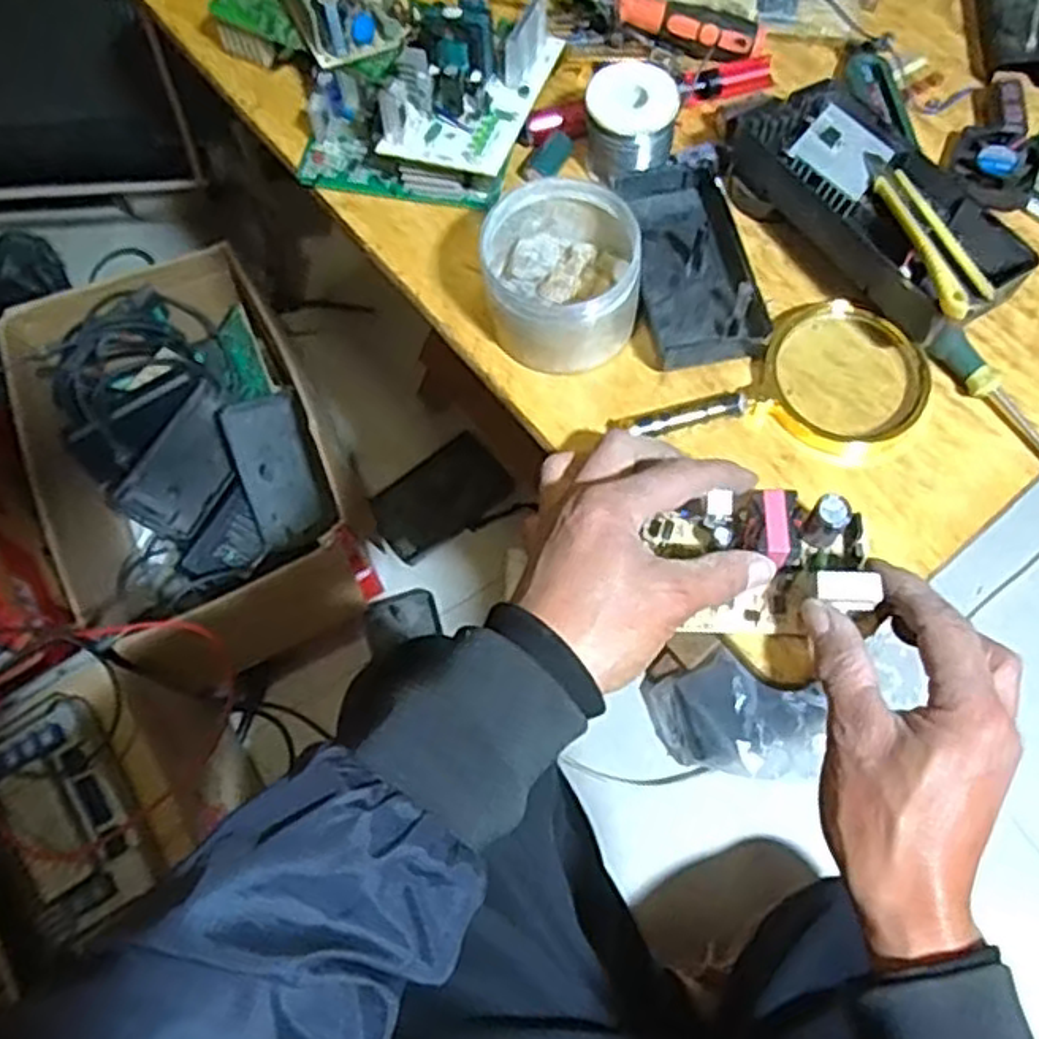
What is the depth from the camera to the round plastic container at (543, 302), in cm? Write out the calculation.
Opposite edges: (559, 176), (559, 375)
Real size across the line of sight ≈ 10.8 cm
Size in the image = 375 - 176 = 199 px
Focal length ≈ 890 px
Depth = focal length × real size / size in the image = 890 × 10.8 / 199 = 48.3 cm
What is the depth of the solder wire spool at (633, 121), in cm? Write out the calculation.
Opposite edges: (625, 58), (625, 177)
Real size across the line of sight ≈ 6.9 cm
Size in the image = 177 - 58 = 119 px
Depth = focal length × real size / size in the image = 890 × 6.9 / 119 = 51.6 cm
